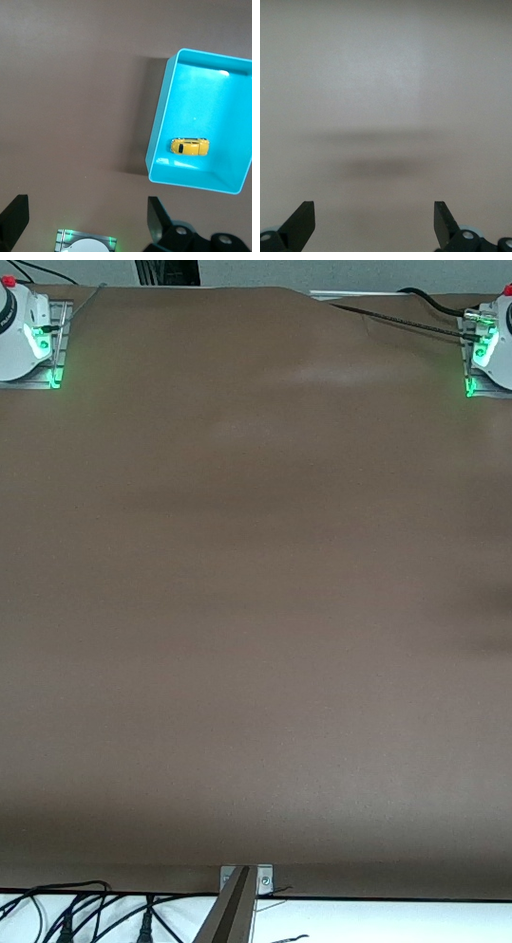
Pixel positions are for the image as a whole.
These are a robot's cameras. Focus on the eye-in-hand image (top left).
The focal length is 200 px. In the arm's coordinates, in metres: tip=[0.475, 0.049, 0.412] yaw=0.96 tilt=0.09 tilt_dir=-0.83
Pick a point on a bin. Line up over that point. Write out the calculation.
Bin: pixel (157, 141)
Spot straight below the gripper: (100, 118)
Gap right in the image ~ 0.131 m
Gap up in the image ~ -0.038 m
Image right, in the arm's axes = (cos(yaw), sin(yaw)) = (cos(0.96), sin(0.96)) = (0.574, 0.819)
Image up, in the arm's axes = (-sin(yaw), cos(yaw)) = (-0.819, 0.574)
Move = gap right * image right + gap up * image up = 0.131 * (0.574, 0.819) + (-0.038) * (-0.819, 0.574) = (0.106, 0.085) m
Target = tip + move = (0.475, 0.049) + (0.106, 0.085) = (0.581, 0.134) m
Length of the move = sqrt(0.106**2 + 0.085**2) = 0.136 m
Already lined up (within 0.02 m)? 0.136 >= 0.02, so no
